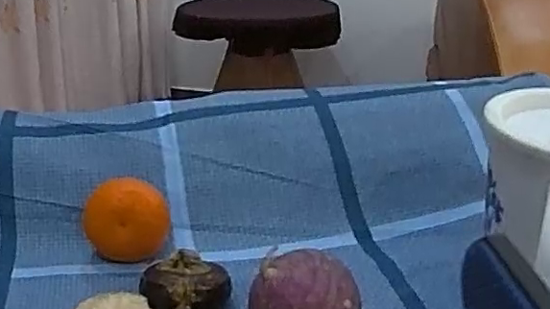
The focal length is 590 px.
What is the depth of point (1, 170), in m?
0.350
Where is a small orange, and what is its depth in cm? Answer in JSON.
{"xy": [128, 221], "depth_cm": 30.8}
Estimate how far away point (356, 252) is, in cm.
32.2
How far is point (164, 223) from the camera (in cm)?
31.6
